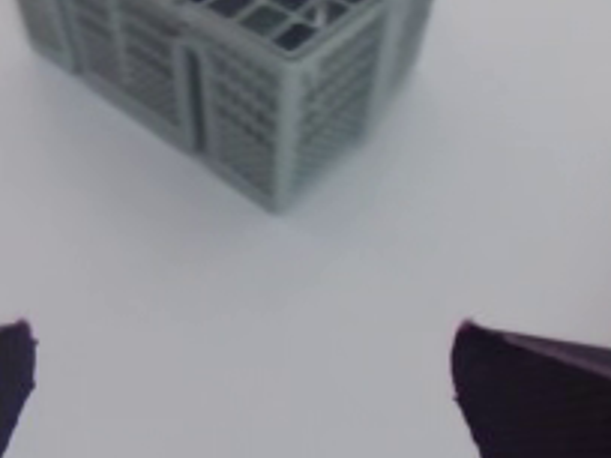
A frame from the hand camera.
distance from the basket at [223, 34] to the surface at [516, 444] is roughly 211 mm
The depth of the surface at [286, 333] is 323 mm.
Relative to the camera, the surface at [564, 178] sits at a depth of 378 mm.
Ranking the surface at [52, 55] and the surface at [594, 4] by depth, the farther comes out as the surface at [594, 4].
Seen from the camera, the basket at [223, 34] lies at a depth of 258 mm.
